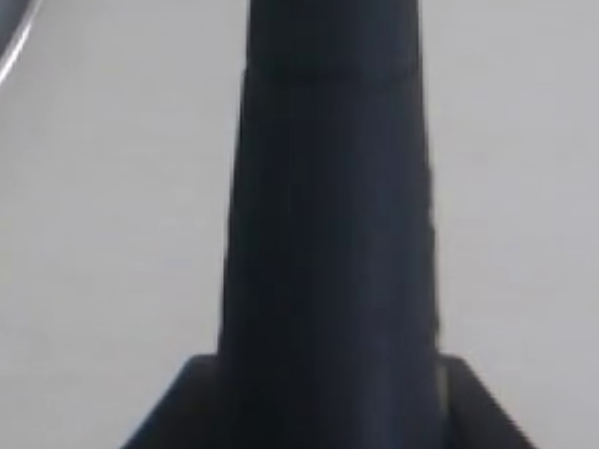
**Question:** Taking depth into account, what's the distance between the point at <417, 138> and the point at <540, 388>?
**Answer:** 6.5 inches.

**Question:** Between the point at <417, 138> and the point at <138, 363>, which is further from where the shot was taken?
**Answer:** The point at <138, 363>.

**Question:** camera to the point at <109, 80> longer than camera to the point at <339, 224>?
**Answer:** Yep.

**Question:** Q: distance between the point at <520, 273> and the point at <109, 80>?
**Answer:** 4.8 inches.

